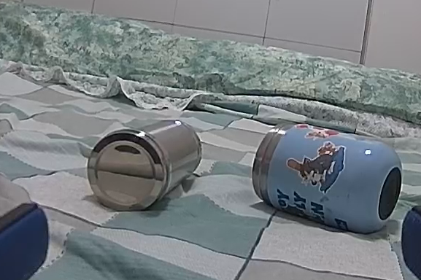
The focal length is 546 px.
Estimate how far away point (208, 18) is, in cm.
243.9
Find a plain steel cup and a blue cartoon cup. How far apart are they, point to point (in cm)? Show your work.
Plain steel cup: at (145, 164), depth ≈ 39.9 cm
Blue cartoon cup: at (328, 180), depth ≈ 43.2 cm
Difference across the image ≈ 14.4 cm
Depth difference = 43.2 - 39.9 = 3.3 cm
Straight-line distance = √(difference across the image² + depth difference²) = √(14.4² + 3.3²) = 14.8 cm
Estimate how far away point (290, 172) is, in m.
0.45
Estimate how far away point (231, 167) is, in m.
0.59
